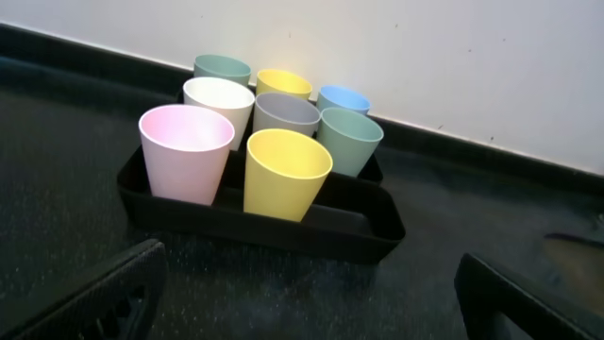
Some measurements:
Q: If the pink cup located at <187, 133> and the yellow cup located at <288, 161> were packed in a box in reverse order from how the photo shows them, which side would the pink cup located at <187, 133> be on, left or right?
(A) left
(B) right
A: B
Q: From the middle of the image, which direction, right or left, should a sideways sweep go so that it reaches the border having never met the pink cup located at <187, 133>?
(A) left
(B) right
A: B
